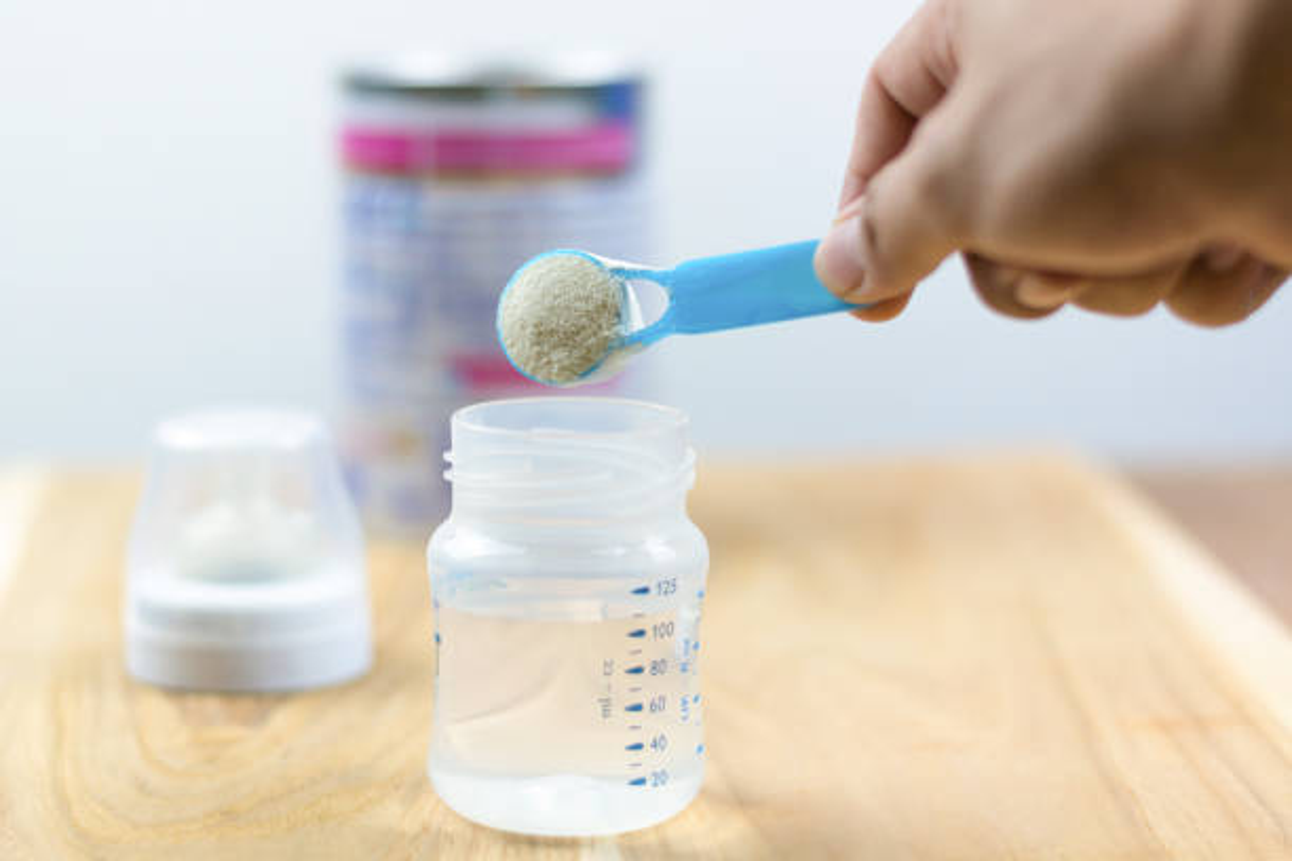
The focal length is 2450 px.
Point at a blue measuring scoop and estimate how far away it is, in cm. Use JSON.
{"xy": [710, 296], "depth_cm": 57.6}
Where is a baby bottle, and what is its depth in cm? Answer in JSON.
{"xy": [566, 619], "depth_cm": 57.9}
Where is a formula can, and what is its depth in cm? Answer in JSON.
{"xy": [465, 241], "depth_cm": 78.5}
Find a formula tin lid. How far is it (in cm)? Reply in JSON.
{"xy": [486, 72], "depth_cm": 77.4}
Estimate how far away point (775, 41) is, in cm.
95.4
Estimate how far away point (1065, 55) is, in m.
0.497
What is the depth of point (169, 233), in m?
0.978
